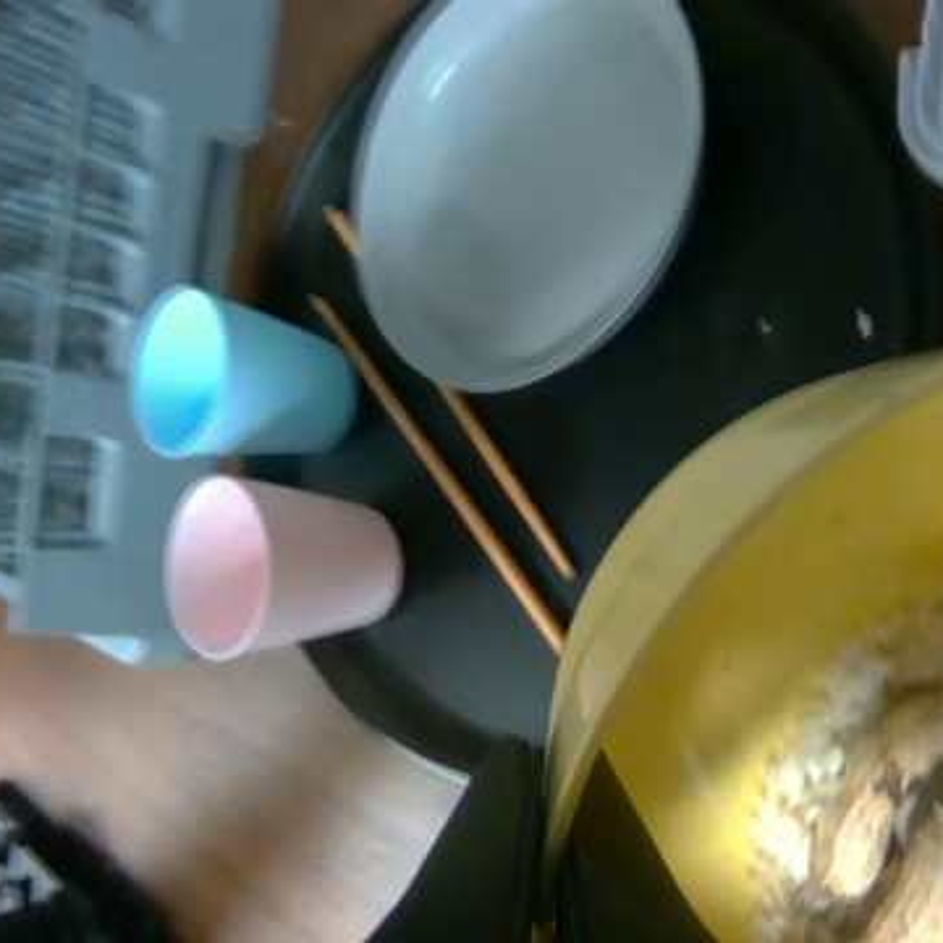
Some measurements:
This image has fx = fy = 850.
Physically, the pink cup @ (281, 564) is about 4 in in length.
